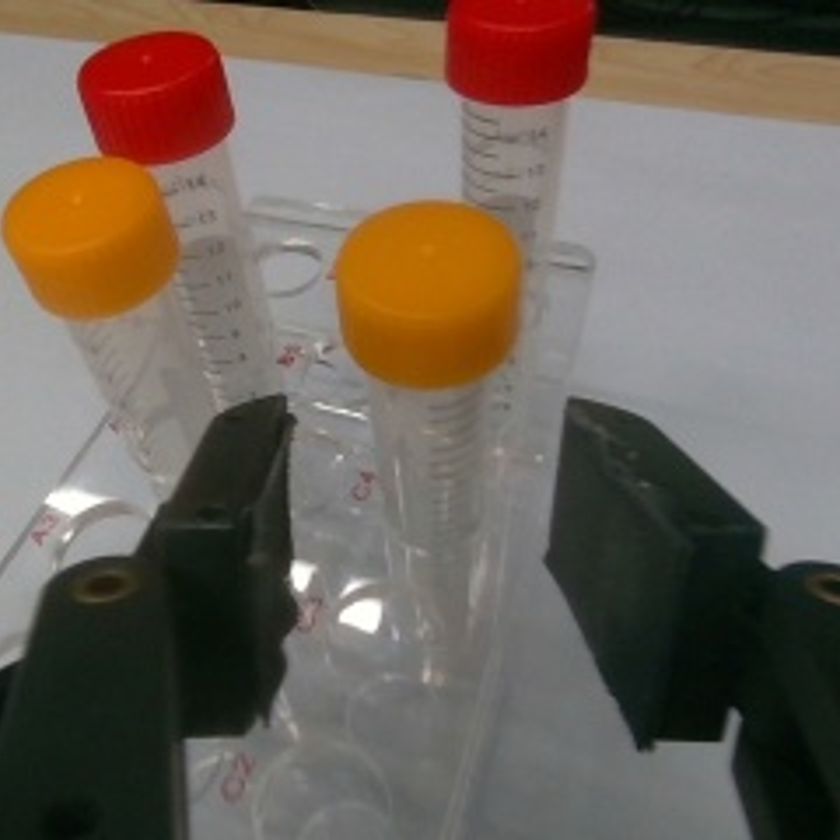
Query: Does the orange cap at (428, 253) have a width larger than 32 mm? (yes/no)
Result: no
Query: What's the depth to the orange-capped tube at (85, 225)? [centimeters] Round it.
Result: About 9 cm.
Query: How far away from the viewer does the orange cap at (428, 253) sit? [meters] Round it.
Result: Roughly 0.08 m from the viewpoint.
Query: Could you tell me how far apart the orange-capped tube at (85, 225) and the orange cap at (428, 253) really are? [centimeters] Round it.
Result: I'd say 4 cm.
